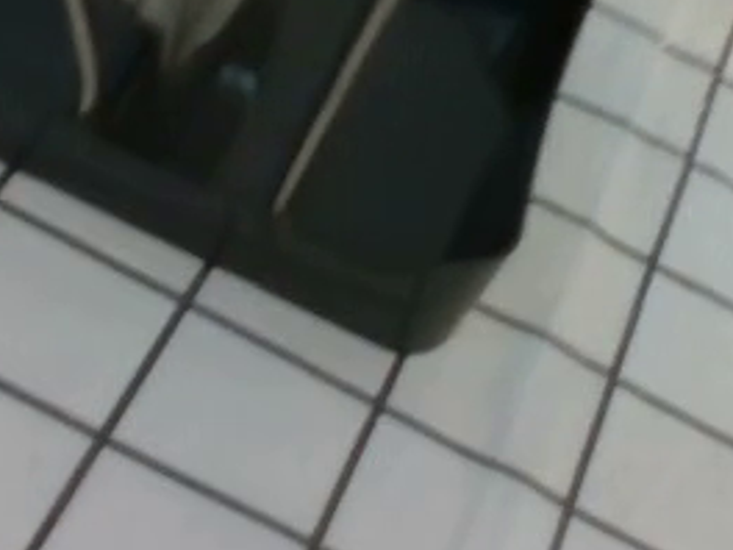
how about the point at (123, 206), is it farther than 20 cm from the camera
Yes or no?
Yes
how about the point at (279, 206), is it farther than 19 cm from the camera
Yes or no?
Yes
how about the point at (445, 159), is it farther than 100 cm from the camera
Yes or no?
No
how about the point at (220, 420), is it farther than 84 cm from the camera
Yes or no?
No
